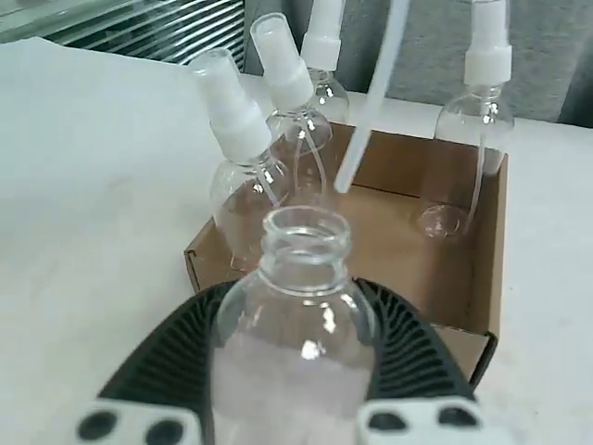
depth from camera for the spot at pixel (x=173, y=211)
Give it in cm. That's 32.1 centimeters.
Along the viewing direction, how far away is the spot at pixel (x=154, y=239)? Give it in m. Maybe 0.298 meters.
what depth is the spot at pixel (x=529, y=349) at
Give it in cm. 23.5 centimeters from the camera.
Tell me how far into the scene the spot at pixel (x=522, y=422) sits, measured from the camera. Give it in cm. Looks like 20.3 centimeters.
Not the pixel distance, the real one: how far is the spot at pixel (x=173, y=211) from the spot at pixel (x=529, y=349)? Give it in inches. About 10.0 inches.
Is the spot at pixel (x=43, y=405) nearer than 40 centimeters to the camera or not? Yes.
